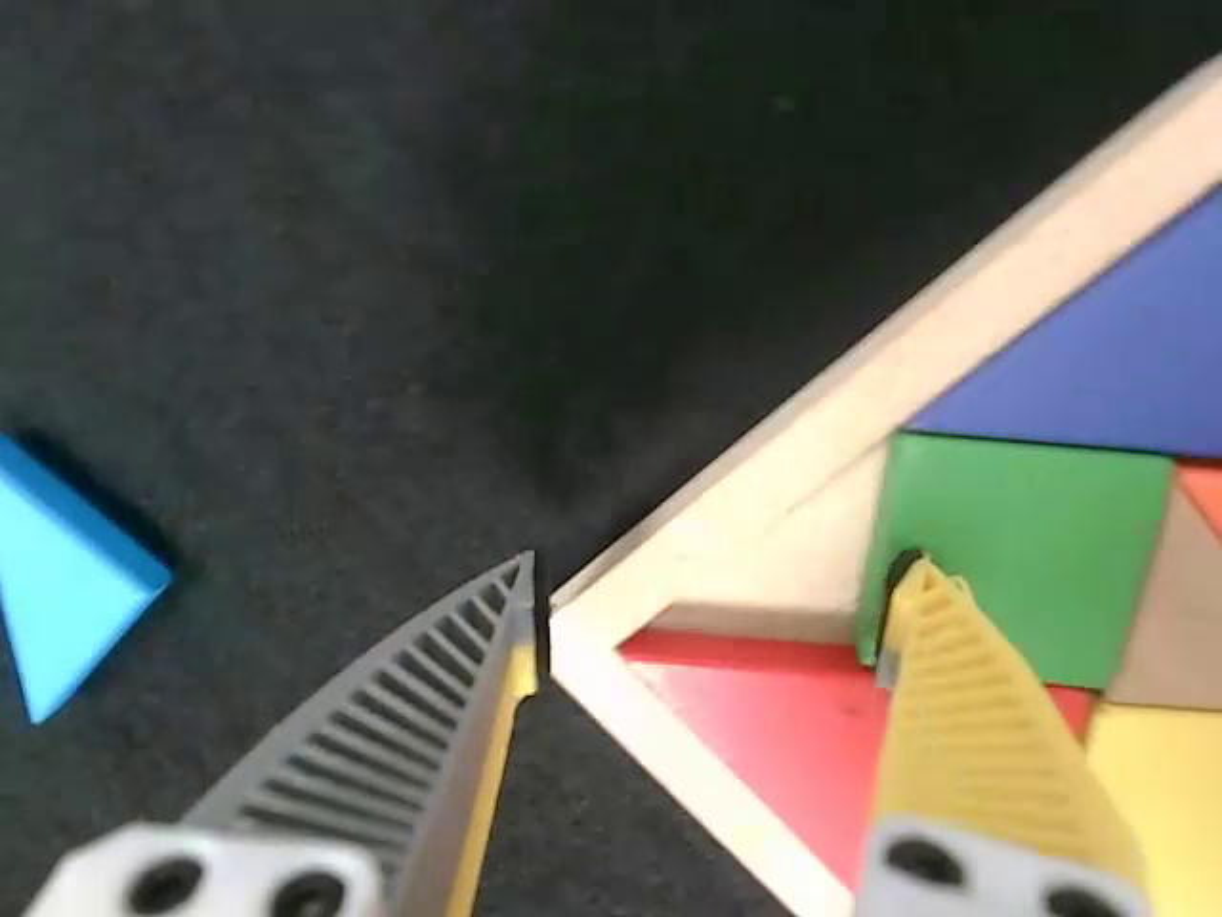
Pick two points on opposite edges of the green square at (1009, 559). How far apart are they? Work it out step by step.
Actual size ~ 4.1 cm
Edges: (869, 545), (1148, 574)
Size in the image = sqrt((1148 - 869)**2 + (574 - 545)**2) = 281 px
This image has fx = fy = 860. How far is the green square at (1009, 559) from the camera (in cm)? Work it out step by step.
Distance = focal length * actual size / size in the image = 860 * 4.1 / 281 = 12.5 cm
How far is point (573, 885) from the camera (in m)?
0.17
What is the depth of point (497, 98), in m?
0.13
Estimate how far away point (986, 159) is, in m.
0.13
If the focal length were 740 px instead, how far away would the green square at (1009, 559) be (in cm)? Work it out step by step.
Distance = focal length * actual size / size in the image = 740 * 4.1 / 281 = 10.8 cm
